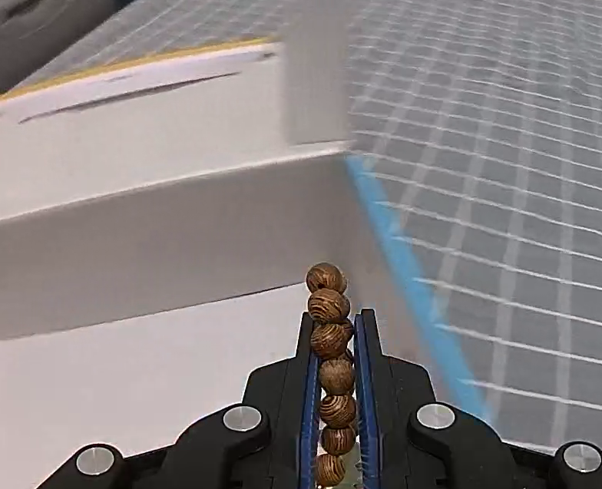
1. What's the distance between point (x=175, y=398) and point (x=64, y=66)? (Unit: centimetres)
Roughly 61 centimetres.
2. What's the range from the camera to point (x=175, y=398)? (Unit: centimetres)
Its depth is about 30 centimetres.
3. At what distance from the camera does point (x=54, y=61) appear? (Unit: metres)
Maybe 0.68 metres.
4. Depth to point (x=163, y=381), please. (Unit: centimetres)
Roughly 31 centimetres.
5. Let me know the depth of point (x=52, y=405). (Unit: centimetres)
About 29 centimetres.
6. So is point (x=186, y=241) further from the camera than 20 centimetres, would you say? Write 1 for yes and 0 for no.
1
